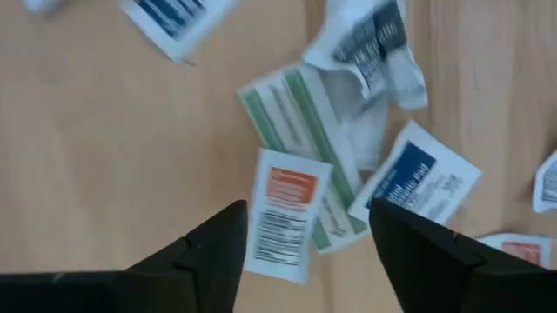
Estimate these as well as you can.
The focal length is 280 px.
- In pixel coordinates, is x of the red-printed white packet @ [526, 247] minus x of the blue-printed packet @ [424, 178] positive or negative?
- Positive
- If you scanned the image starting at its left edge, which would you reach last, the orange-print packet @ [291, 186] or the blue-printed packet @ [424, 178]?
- The blue-printed packet
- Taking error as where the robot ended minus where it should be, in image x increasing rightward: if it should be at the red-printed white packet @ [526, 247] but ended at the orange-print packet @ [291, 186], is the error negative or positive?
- Negative
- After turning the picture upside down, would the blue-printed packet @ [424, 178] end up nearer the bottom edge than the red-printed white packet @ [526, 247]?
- Yes
